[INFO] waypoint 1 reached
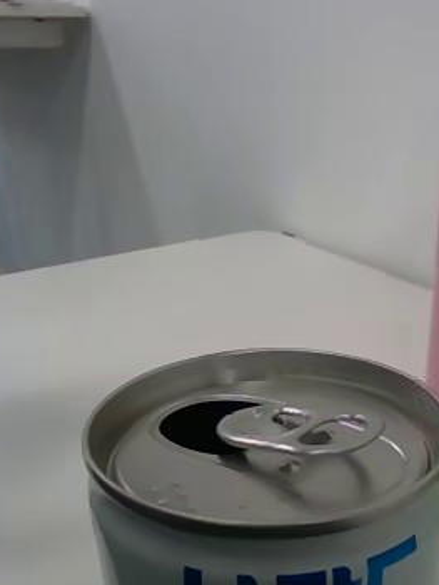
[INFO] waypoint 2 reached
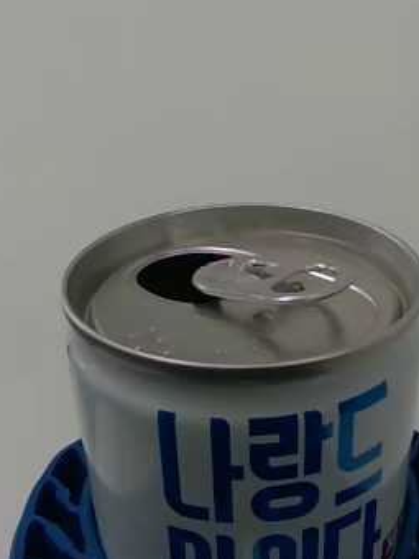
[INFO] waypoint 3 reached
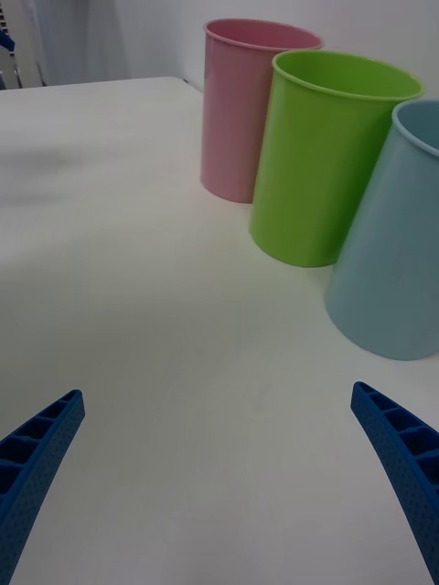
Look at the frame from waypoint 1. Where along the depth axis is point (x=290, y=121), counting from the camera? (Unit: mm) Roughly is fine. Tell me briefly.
It's roughly 892 mm from the lens.

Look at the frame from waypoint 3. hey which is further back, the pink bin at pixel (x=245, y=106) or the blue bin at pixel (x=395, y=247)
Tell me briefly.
The pink bin, it's more distant.

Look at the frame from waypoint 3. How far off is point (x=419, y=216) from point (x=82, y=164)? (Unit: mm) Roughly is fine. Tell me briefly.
Best guess: 545 mm.

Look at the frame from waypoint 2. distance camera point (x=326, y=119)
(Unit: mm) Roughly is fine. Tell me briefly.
466 mm or so.

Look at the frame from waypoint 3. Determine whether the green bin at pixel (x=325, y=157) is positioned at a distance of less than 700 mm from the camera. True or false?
true

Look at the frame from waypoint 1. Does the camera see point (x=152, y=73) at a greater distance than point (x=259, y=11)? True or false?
true

